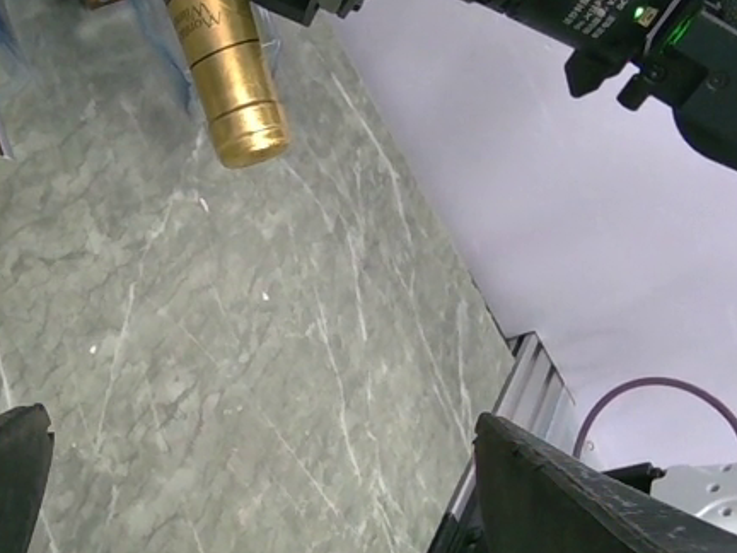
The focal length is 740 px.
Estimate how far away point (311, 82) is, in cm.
57.2
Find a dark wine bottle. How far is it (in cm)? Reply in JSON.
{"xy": [234, 50], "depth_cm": 26.5}
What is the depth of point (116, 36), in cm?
42.9
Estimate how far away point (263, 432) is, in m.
0.426
